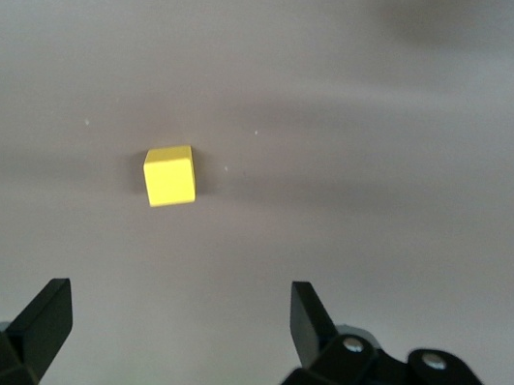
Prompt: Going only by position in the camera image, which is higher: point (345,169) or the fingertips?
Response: Point (345,169).

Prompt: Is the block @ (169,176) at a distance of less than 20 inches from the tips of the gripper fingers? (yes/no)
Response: Yes.

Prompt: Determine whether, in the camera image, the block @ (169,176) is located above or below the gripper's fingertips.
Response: Above.

